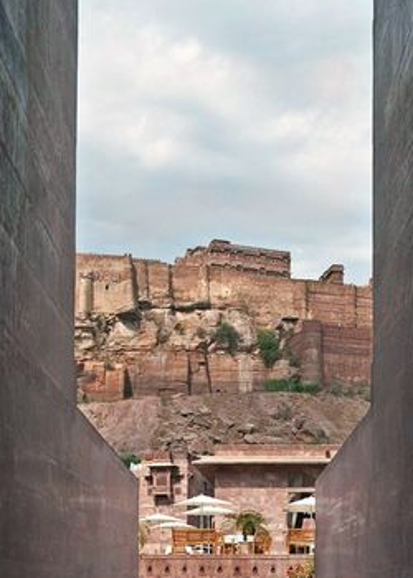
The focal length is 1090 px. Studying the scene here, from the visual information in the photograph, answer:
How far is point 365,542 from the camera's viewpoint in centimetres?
1082

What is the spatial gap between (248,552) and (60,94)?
19.5 meters

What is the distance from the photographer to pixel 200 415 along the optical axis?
7122 centimetres

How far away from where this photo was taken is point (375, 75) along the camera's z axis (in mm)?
10713

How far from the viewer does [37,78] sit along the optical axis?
825 cm

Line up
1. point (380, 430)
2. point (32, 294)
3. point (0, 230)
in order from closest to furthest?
point (0, 230) → point (32, 294) → point (380, 430)

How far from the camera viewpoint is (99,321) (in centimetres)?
7822

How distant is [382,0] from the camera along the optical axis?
401 inches

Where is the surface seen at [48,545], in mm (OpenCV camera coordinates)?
(-1251, 2037, 8678)

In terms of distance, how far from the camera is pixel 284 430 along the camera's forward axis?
231 ft

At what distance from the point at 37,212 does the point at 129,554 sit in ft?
36.1

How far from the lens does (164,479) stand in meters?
44.6

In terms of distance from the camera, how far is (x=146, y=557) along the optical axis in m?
24.8

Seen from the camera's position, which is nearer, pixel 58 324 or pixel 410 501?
pixel 410 501

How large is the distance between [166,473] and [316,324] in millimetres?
36137

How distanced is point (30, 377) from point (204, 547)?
69.6ft

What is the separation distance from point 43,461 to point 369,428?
11.6 ft

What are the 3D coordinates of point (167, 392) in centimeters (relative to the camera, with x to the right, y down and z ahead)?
(-272, 721, 7639)

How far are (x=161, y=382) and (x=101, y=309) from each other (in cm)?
676

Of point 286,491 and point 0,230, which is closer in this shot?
point 0,230

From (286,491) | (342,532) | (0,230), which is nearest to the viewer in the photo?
(0,230)

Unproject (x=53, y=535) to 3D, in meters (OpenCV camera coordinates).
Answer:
(-1.26, 2.03, 9.00)

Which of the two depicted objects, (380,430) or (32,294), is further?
(380,430)
